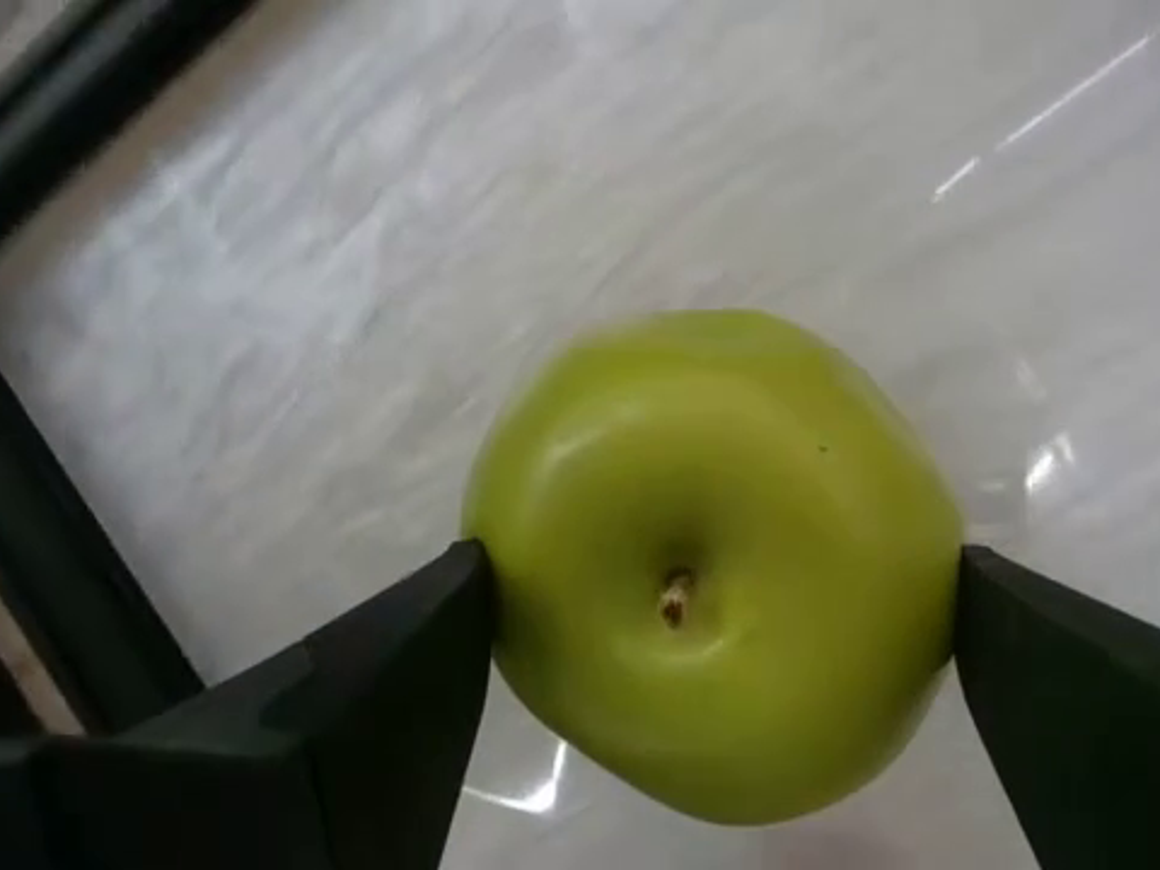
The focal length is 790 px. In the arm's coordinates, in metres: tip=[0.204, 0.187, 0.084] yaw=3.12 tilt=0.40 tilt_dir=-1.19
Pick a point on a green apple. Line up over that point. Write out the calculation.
Green apple: at (714, 561)
Spot straight below the gripper: (724, 578)
Error right in the image: about -0.001 m
Error up in the image: about 0.003 m
Image right, in the arm's axes = (cos(yaw), sin(yaw)) = (cos(3.12), sin(3.12)) = (-1.000, 0.022)
Image up, in the arm's axes = (-sin(yaw), cos(yaw)) = (-0.022, -1.000)
Move = error right * image right + error up * image up = -0.001 * (-1.000, 0.022) + 0.003 * (-0.022, -1.000) = (0.001, -0.003) m
New position = tip + move = (0.204, 0.187) + (0.001, -0.003) = (0.205, 0.184) m
Distance to move = sqrt(0.001^2 + (-0.003)^2) = 0.003 m
Lined up already (within 0.02 m)? 0.003 < 0.02, so yes
